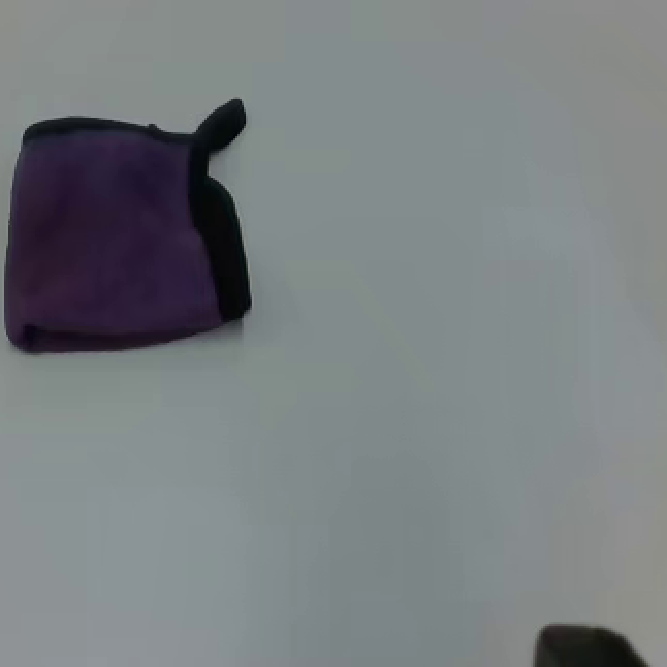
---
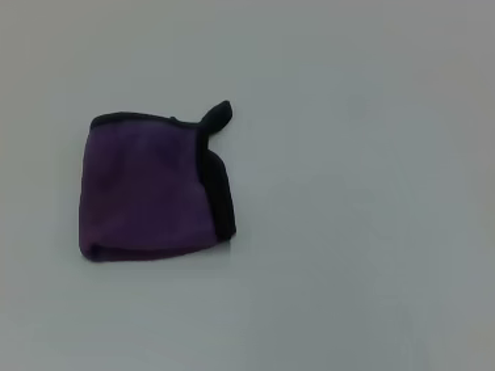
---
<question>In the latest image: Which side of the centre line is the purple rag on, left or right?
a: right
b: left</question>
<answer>b</answer>
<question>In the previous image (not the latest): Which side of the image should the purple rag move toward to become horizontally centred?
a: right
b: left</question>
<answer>a</answer>
